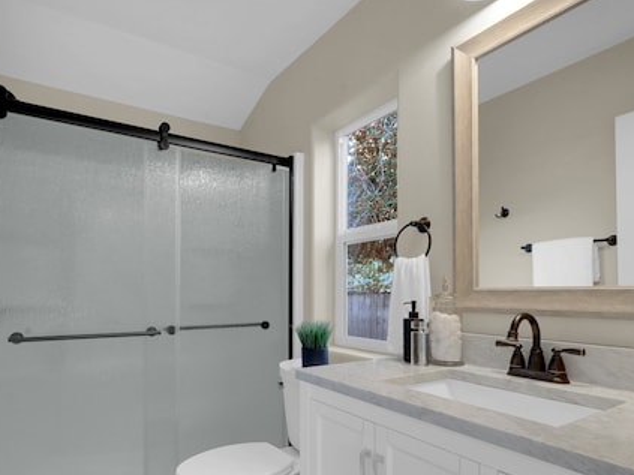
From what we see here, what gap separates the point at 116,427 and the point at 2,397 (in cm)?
48

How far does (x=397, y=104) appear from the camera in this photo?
1.90 meters

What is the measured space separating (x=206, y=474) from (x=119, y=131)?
1.55 metres

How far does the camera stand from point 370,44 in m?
2.02

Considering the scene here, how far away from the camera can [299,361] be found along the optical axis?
80.3 inches

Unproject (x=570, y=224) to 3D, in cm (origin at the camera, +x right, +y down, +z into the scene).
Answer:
(75, -3, 129)

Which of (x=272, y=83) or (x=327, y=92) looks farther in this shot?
(x=272, y=83)

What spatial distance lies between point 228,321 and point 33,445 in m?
1.02

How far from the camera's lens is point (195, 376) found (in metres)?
2.06

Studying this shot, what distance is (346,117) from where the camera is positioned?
2.27 m

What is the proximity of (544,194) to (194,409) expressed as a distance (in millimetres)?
1815

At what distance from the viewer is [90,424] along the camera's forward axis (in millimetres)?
1717

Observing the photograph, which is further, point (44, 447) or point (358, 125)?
point (358, 125)

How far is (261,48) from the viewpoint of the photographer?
2.49 meters

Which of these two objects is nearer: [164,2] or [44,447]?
[44,447]

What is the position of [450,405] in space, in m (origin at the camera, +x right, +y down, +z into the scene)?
(0.30, 0.39, 0.94)

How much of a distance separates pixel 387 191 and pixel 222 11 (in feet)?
4.09

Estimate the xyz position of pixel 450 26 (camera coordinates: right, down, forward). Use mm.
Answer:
(494, -787, 1657)

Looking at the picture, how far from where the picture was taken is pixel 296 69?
256 centimetres

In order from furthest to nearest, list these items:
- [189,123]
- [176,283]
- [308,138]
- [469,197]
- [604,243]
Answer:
[189,123]
[308,138]
[176,283]
[469,197]
[604,243]

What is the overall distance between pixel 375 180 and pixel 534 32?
3.04ft

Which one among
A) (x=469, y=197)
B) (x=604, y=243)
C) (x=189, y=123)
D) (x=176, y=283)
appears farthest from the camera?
(x=189, y=123)

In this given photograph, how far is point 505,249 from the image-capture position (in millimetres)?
1433
